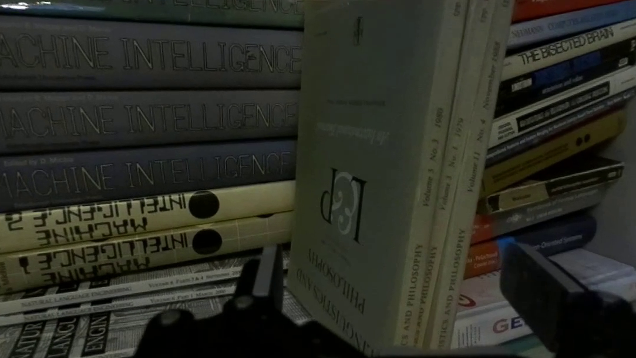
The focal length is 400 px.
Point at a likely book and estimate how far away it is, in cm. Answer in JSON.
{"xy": [13, 53], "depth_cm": 24.5}
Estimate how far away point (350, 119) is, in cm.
24.2
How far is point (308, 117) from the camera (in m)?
0.30
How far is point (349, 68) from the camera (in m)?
0.24
